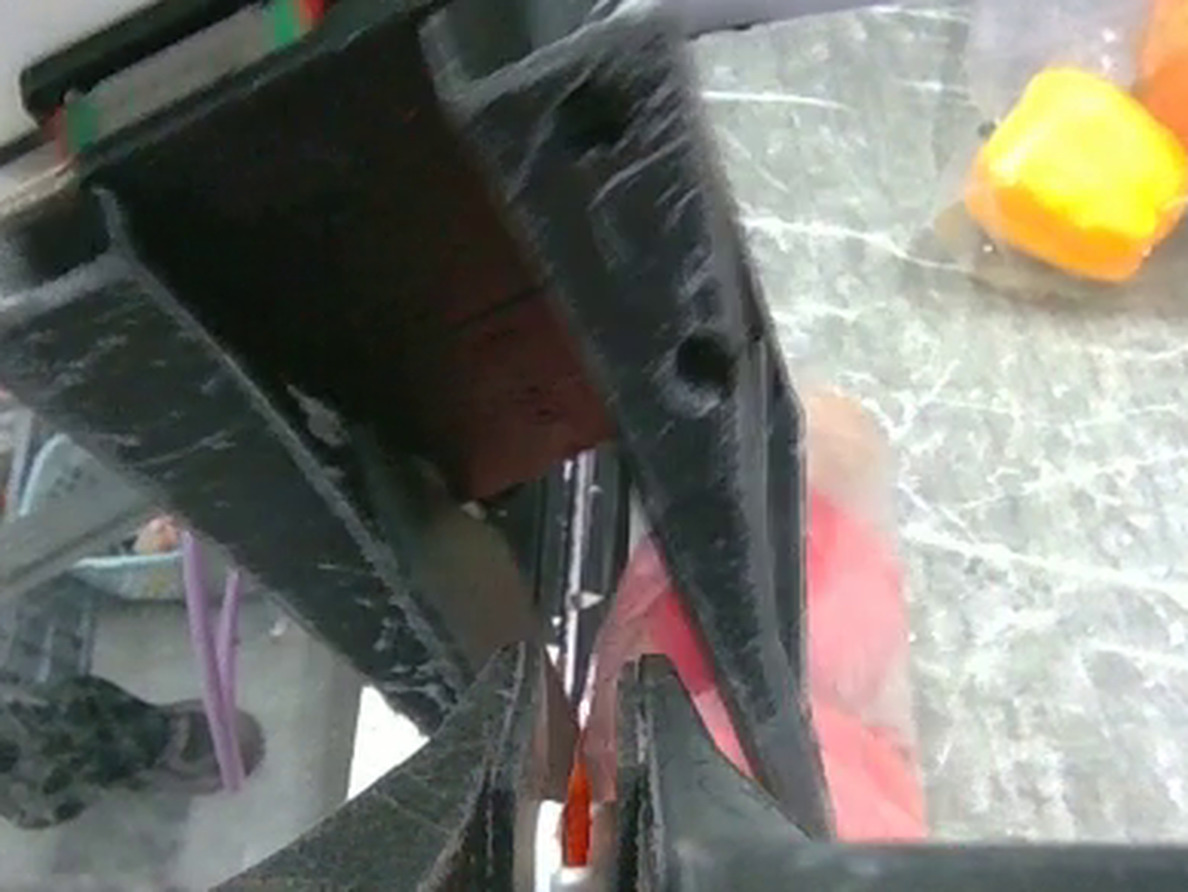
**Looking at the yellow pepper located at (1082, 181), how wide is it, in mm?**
80 mm

